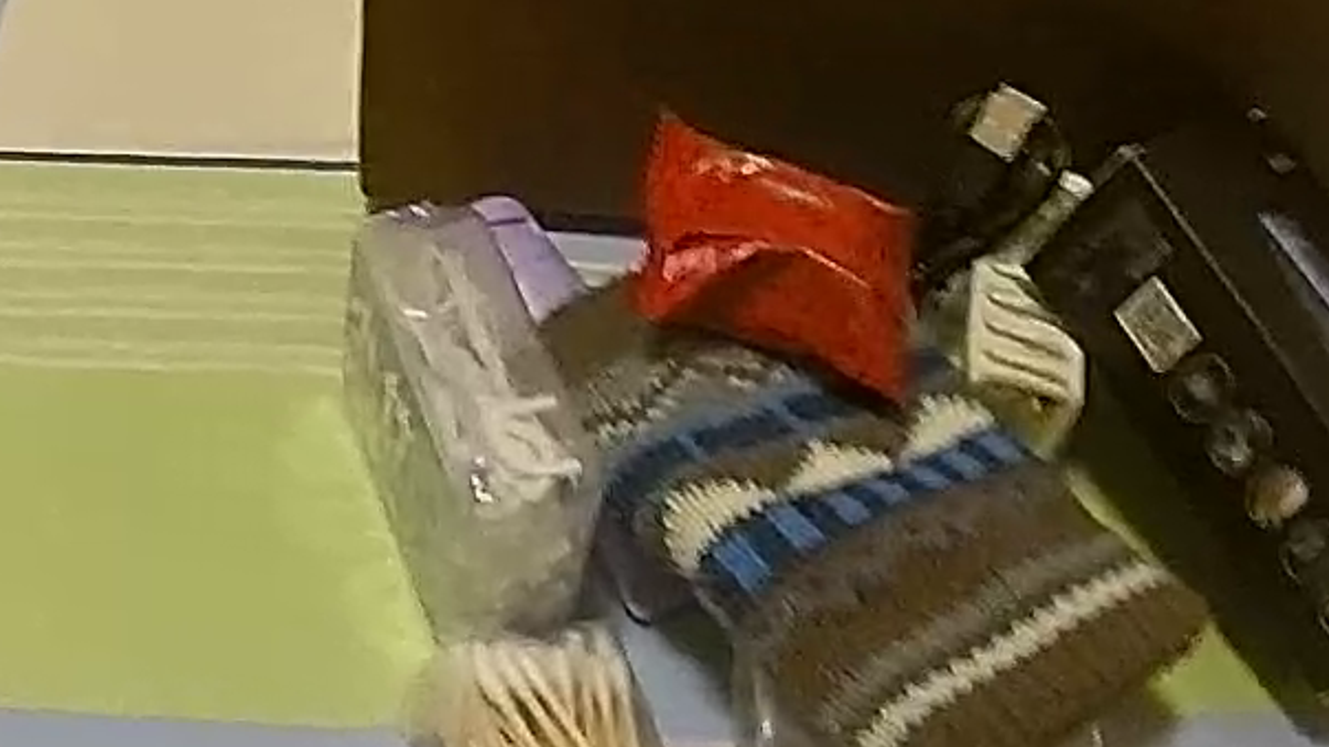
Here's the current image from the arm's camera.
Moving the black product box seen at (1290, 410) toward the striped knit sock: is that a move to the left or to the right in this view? Left
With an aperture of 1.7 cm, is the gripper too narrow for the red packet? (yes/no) Yes
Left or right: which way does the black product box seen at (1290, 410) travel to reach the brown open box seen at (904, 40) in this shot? Left
